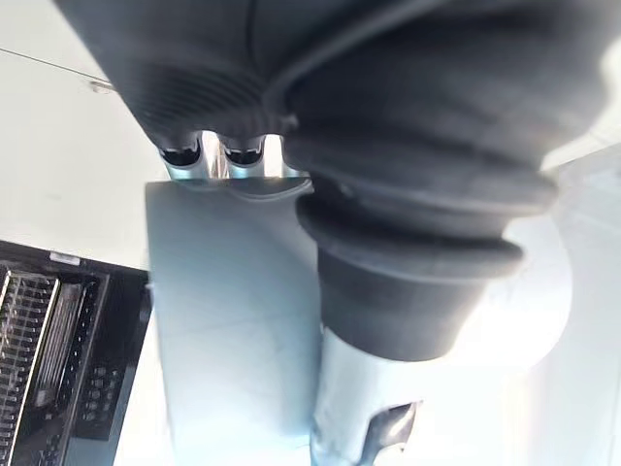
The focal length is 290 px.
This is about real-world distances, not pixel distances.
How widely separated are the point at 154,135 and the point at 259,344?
0.246 feet

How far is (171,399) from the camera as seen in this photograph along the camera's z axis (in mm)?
78

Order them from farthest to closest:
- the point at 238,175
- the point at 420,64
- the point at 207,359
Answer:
the point at 238,175, the point at 207,359, the point at 420,64

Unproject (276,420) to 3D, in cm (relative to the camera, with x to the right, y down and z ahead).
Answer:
(-1.2, 5.0, 8.2)

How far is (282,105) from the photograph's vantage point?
68 millimetres

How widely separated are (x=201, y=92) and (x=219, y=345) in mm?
65

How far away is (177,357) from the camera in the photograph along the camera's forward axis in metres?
0.078

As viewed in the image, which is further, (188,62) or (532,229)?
(532,229)

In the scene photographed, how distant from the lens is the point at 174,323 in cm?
7.9

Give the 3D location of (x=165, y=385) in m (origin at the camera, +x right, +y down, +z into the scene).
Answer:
(-0.041, 0.038, 0.078)

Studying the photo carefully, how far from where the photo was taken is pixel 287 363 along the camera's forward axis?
82mm

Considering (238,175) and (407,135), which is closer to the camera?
(407,135)

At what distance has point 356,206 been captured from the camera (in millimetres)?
61

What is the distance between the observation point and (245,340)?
0.081m

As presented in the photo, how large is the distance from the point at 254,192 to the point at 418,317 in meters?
0.063

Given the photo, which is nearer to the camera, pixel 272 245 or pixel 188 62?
pixel 188 62

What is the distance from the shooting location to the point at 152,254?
0.082 m

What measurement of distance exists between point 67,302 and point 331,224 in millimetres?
760

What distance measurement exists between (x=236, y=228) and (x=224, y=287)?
0.018 meters

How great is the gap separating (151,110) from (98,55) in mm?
18

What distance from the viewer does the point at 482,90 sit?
0.052 meters

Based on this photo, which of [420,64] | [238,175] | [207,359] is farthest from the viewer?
[238,175]

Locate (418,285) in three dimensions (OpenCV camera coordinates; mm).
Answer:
(21, 9, 60)
